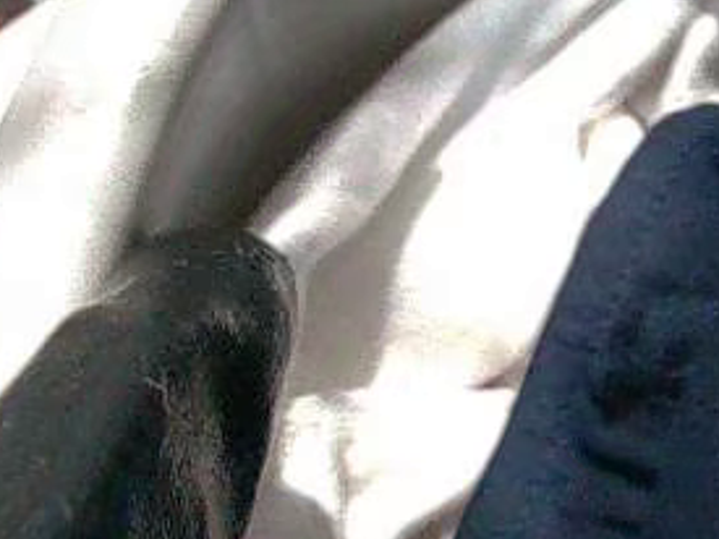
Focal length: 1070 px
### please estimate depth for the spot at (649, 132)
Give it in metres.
Around 0.132 m.

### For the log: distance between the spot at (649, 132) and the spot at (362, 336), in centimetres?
Around 4.5 cm.

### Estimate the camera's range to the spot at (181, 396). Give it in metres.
Around 0.076 m.

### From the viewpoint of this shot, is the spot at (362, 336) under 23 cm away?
Yep.

